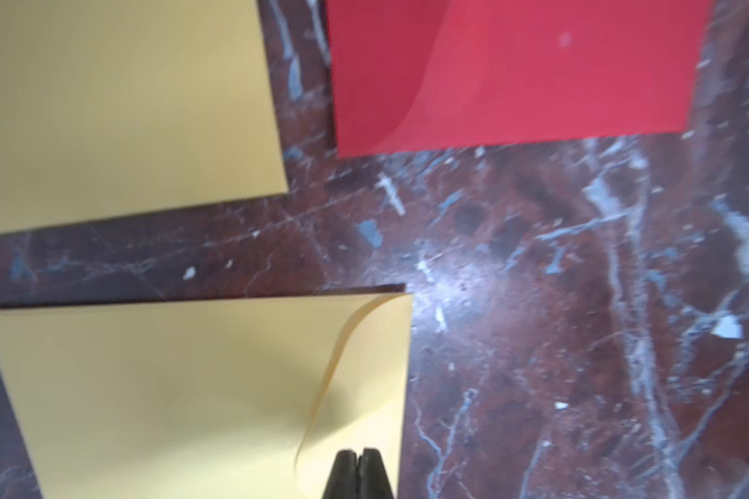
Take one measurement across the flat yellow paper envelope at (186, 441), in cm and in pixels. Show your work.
Physical size ≈ 11.2 cm
Endpoints: (27, 449), (401, 432)
Apparent size = sqrt((401 - 27)^2 + (449 - 432)^2) = 374 px
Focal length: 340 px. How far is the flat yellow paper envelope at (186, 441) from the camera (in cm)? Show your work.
Distance from the camera = focal length * physical size / apparent size = 340 * 11.2 / 374 = 10.2 cm
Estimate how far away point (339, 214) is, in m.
0.093
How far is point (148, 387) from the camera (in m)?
0.097
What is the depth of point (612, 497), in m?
0.159
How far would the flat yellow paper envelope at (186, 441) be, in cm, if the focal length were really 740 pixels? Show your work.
Distance from the camera = focal length * physical size / apparent size = 740 * 11.2 / 374 = 22.2 cm
